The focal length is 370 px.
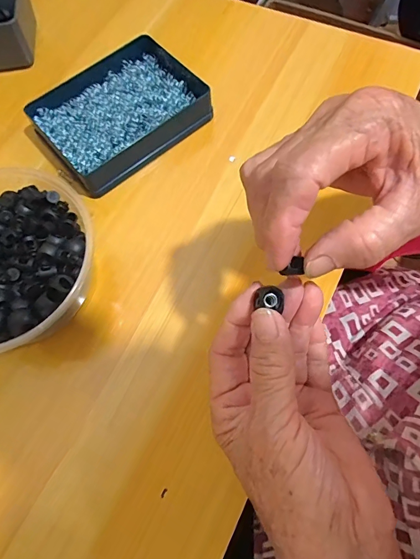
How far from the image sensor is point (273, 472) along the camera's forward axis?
0.162 metres

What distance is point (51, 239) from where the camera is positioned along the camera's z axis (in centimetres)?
27.5

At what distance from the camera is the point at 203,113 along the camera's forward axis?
36.2cm

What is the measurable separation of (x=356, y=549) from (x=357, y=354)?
0.183m

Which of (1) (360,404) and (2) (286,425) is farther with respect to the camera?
(1) (360,404)

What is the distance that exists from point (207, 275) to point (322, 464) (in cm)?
17.4

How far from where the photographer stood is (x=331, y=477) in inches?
6.49

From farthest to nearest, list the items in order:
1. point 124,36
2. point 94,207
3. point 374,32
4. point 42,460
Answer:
point 374,32 > point 124,36 > point 94,207 > point 42,460

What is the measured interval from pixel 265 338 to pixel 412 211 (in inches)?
3.46

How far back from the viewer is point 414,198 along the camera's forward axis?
6.42 inches

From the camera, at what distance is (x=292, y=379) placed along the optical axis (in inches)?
7.09

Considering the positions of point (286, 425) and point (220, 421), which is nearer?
point (286, 425)

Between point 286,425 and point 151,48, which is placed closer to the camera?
point 286,425

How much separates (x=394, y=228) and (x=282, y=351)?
76 millimetres

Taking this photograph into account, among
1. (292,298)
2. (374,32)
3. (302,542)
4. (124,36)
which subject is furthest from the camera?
(374,32)

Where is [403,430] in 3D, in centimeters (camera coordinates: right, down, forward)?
(11.9, 9.3, 22.9)

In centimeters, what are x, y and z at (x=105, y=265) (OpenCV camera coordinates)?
(-8.9, -1.2, 31.7)

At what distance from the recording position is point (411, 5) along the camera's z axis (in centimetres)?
59.2

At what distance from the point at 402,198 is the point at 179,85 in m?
0.281

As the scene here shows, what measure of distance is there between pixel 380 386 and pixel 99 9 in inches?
20.29

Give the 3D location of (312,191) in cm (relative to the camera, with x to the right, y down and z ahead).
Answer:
(4.3, -3.7, 15.5)

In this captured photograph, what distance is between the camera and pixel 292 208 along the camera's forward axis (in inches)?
6.24

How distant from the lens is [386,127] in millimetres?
154
